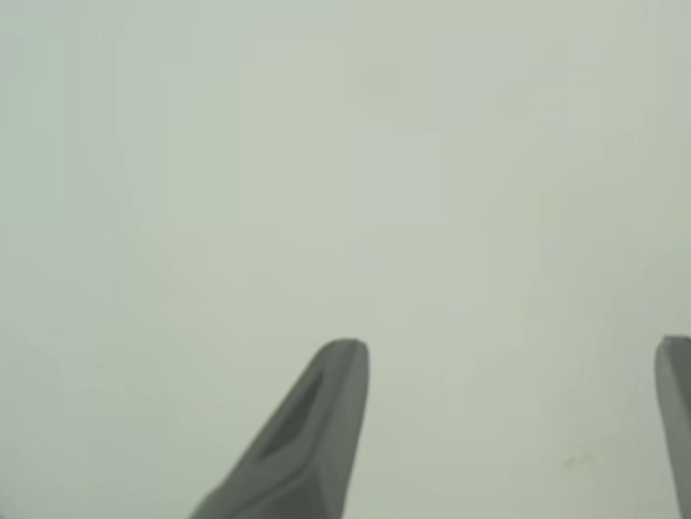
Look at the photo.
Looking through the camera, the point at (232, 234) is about 63 centimeters away.
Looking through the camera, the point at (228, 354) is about 68 centimeters away.
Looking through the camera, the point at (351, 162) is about 57 centimeters away.
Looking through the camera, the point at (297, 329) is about 64 centimeters away.
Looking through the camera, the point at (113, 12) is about 59 centimeters away.
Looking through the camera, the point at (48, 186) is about 67 centimeters away.
